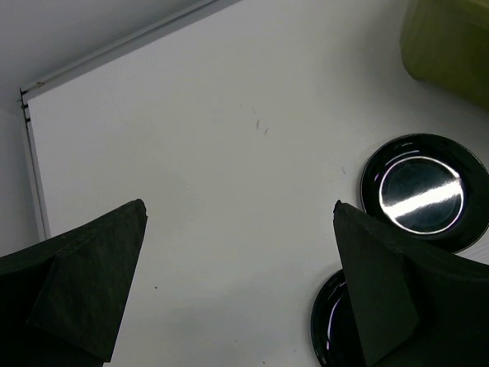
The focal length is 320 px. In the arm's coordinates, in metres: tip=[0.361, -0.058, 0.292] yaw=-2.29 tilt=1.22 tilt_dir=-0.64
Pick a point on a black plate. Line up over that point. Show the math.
Black plate: at (425, 185)
Spot straight below the gripper: (292, 255)
Gap right in the image: about 0.170 m
Gap up in the image: about 0.079 m
Image right, in the arm's axes = (cos(yaw), sin(yaw)) = (cos(-2.29), sin(-2.29)) = (-0.659, -0.752)
Image up, in the arm's axes = (-sin(yaw), cos(yaw)) = (0.752, -0.659)
Move = gap right * image right + gap up * image up = 0.170 * (-0.659, -0.752) + 0.079 * (0.752, -0.659) = (-0.053, -0.180) m
Target = tip + move = (0.361, -0.058) + (-0.053, -0.180) = (0.308, -0.238) m
Distance to move = sqrt((-0.053)^2 + (-0.180)^2) = 0.188 m
Lined up before the move (within 0.02 m)? 0.188 >= 0.02, so no
